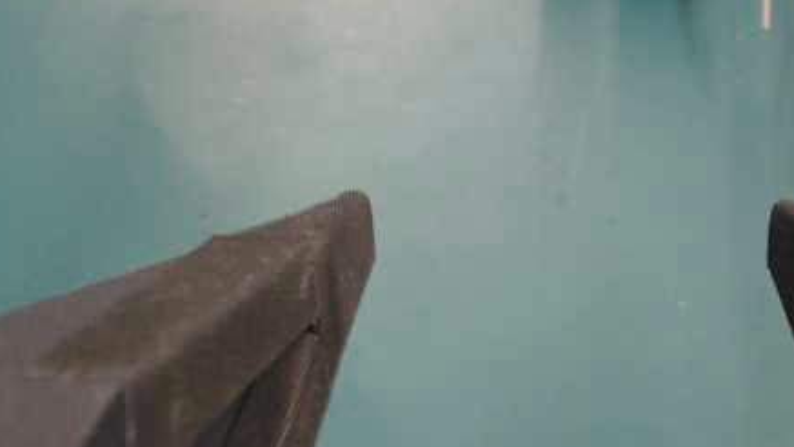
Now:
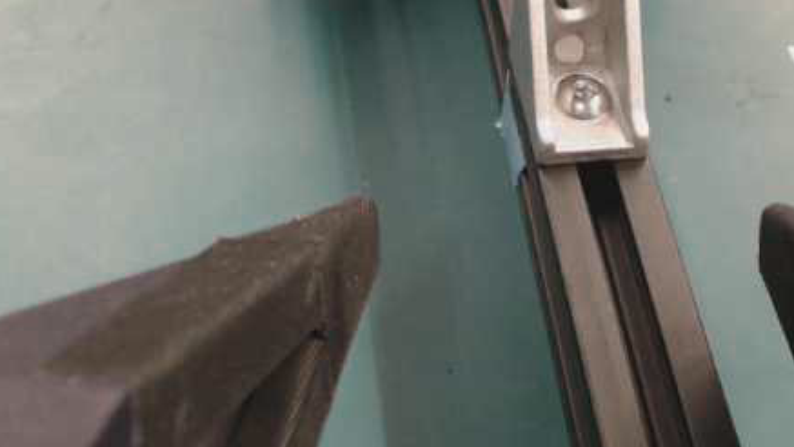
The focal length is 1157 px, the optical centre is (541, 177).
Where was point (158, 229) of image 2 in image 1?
hidden
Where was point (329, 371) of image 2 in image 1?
on the gripper
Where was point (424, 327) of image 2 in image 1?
out of view
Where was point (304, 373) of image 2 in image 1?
on the gripper
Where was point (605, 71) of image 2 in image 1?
out of view
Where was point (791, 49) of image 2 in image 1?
out of view
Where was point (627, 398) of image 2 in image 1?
out of view
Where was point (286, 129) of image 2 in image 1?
out of view
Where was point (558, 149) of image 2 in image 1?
out of view
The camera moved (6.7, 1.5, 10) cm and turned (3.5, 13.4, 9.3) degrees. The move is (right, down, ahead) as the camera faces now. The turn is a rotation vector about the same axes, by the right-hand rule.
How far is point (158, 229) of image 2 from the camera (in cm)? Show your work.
Same point in image 1: hidden, so can't triangulate
Depth: about 21.9 cm
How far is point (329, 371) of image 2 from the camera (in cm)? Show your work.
Same point in image 1: it moves with the camera, so can't triangulate
Depth: about 14.5 cm
